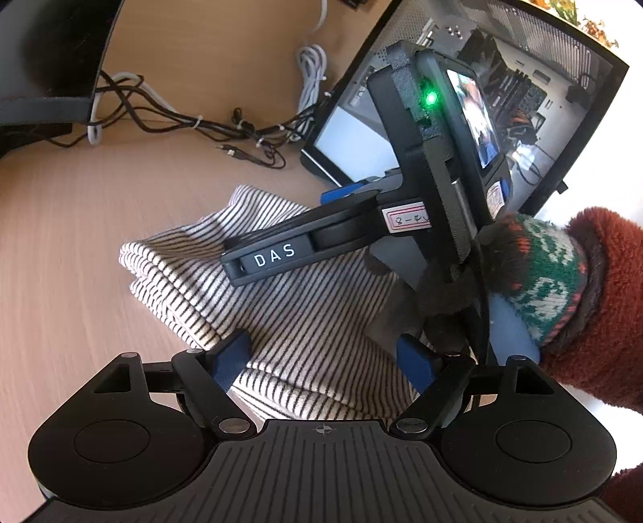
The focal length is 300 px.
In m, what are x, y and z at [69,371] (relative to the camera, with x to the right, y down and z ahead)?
(-0.137, 0.055, 0.116)

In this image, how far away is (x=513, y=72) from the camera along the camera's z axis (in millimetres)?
314

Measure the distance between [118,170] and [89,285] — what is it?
15.8 cm

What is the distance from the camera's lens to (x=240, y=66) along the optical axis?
375 mm

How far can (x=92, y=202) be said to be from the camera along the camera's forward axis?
0.21m

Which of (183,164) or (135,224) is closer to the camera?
(135,224)

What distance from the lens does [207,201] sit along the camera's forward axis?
29.1cm

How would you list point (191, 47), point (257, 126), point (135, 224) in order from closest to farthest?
point (135, 224) < point (191, 47) < point (257, 126)

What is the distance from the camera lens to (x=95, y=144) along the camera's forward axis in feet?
0.85

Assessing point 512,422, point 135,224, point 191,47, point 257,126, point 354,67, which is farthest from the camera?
point 257,126

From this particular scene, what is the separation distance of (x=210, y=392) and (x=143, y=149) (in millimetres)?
341

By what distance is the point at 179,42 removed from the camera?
0.951 ft

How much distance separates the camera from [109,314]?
156mm

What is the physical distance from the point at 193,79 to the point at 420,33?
1.093 ft

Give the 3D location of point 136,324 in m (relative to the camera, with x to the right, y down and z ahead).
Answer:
(-0.115, 0.034, 0.163)

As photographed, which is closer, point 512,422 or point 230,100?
point 512,422

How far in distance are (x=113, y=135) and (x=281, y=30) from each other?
11.46 inches

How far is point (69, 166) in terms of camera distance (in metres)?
0.21

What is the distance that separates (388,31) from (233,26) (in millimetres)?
230

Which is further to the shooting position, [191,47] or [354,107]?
[354,107]

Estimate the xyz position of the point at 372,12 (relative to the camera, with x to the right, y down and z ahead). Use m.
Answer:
(0.093, -0.456, 0.386)

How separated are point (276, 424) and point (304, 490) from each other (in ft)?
0.07

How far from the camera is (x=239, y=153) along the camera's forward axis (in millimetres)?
402
